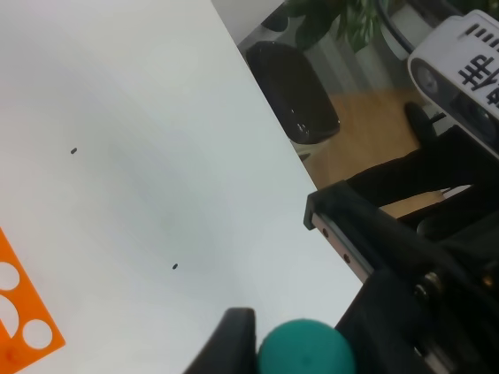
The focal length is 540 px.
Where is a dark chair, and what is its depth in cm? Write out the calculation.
Pixel: (296, 94)
Opposite edges: (265, 40), (323, 142)
Size in the image = √((323 - 265)² + (142 - 40)²) = 117 px
Actual size ≈ 26.1 cm
Distance = focal length · actual size / size in the image = 540 · 26.1 / 117 = 120.5 cm
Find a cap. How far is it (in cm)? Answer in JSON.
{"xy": [306, 371], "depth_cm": 10.1}
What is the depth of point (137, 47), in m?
0.581
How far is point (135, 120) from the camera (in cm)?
52.3
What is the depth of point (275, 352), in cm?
10.4
